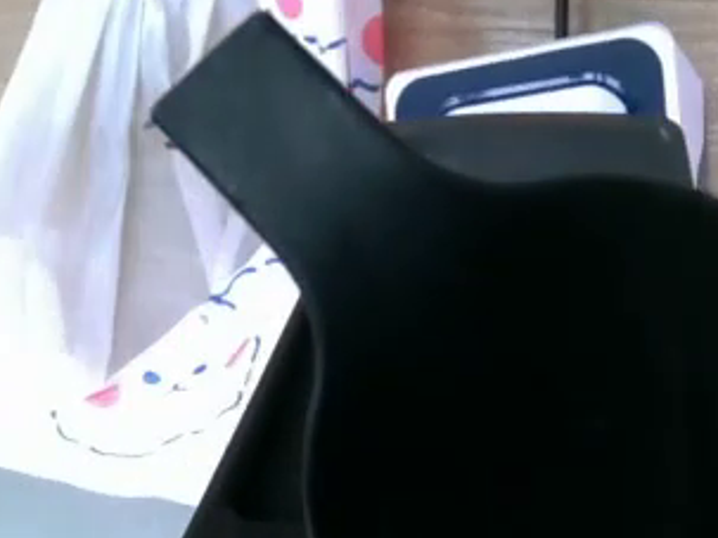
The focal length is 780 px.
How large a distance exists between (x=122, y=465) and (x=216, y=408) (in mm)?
43

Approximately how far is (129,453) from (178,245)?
0.143m

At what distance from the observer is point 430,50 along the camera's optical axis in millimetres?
328

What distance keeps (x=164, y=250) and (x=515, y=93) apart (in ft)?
0.688

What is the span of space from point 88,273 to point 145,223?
0.118 ft

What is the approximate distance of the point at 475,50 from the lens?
12.52 inches

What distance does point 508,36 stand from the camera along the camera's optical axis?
312 mm

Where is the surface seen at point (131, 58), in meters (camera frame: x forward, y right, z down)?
(0.380, -0.106, -0.099)

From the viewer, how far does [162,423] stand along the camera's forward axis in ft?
0.835

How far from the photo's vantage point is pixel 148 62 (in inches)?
14.88

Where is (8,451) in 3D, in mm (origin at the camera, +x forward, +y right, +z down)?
(272, -120, 63)

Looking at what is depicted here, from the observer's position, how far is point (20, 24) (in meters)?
0.426

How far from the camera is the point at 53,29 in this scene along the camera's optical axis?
1.221 ft

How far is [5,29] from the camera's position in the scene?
1.412 ft

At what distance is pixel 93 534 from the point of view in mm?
1290

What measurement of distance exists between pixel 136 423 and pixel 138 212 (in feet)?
0.518

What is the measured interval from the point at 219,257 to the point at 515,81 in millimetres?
174

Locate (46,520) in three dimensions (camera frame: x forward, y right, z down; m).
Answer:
(1.336, -0.532, 0.430)
